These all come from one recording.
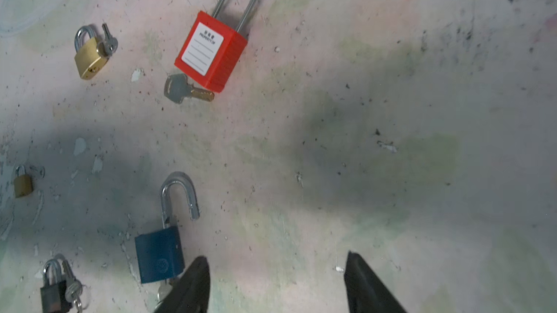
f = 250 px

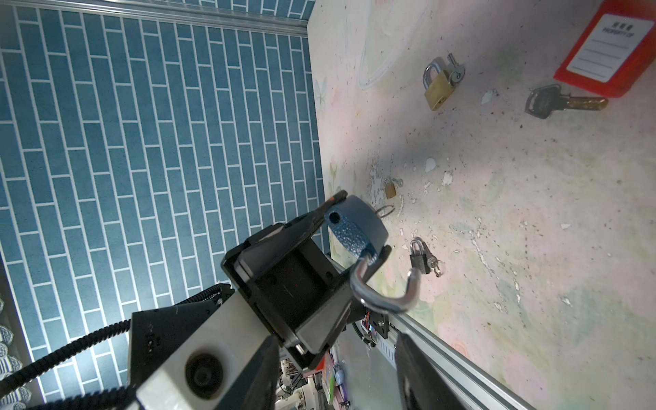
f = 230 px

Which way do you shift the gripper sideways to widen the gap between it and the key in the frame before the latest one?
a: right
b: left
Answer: a: right
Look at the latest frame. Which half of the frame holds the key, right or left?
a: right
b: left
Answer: a: right
